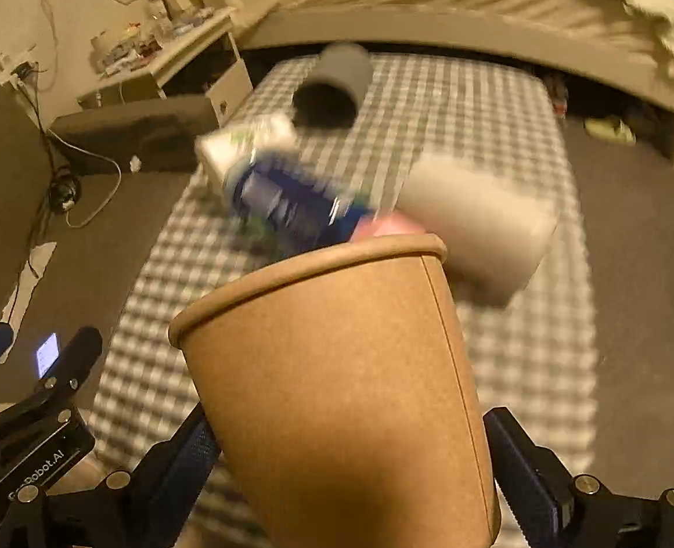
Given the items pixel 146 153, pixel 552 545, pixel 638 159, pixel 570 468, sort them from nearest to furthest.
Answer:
1. pixel 552 545
2. pixel 570 468
3. pixel 146 153
4. pixel 638 159

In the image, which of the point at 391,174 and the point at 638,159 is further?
the point at 638,159

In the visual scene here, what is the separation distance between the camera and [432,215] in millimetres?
227

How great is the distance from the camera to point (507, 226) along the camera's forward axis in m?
0.205

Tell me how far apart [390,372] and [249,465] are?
0.044 meters

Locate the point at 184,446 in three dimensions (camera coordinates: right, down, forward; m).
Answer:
(-0.042, 0.046, 0.083)

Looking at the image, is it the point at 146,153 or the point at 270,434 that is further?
the point at 146,153

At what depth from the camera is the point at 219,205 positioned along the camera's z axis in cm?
33.6

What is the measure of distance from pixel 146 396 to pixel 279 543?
21.6cm

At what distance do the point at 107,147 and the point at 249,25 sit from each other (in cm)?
74.1

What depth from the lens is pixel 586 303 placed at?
0.752 feet

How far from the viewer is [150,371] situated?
0.256 meters

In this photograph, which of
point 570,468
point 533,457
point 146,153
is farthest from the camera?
point 146,153

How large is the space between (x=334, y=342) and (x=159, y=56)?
1090 mm

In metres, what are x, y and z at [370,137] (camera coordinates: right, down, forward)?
(0.034, -0.143, 0.356)

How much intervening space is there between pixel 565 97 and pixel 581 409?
1347 millimetres

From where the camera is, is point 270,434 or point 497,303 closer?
point 270,434

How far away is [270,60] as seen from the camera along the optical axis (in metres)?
1.462

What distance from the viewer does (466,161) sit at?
1.053 feet

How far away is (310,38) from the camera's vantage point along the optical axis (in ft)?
3.612

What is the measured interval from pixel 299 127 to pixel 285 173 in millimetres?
167

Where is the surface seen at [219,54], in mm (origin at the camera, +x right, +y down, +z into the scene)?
(-444, -831, 1114)

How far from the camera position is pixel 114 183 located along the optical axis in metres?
0.751
